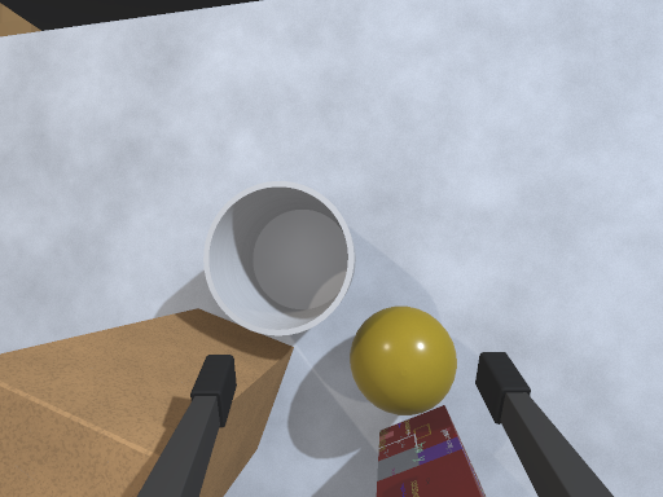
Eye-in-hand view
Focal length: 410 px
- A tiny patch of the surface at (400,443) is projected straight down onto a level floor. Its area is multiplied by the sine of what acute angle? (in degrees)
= 0
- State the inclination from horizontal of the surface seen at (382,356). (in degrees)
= 26
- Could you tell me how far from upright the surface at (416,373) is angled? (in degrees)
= 79
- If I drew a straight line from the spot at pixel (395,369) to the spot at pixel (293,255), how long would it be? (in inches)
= 4
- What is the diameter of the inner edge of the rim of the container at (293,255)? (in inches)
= 3
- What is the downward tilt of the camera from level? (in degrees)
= 82
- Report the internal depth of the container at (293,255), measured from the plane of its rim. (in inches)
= 2
